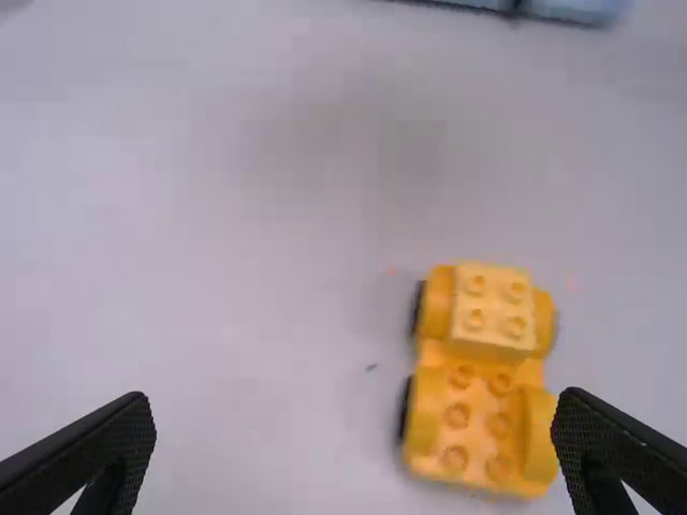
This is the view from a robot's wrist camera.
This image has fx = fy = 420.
**Work out how far the point at (x=356, y=199) is from the camera's viewpoint. (Unit: mm)**
249 mm

**Work out how far the lighter yellow block near (x=494, y=311) is from the camera's viewpoint. (Unit: mm)**
163 mm

**Work out how far the point at (x=244, y=275) is from the camera's viewpoint. (Unit: mm)**
217 mm

**Work out how far the point at (x=502, y=340) is from the camera's viewpoint. (Unit: mm)**
156 mm

**Work out how far the point at (x=584, y=75) is from the camera's viewpoint. (Unit: mm)**
330 mm

**Work out how far the point at (x=60, y=292) is from the camera's viewpoint. (Unit: mm)**
210 mm

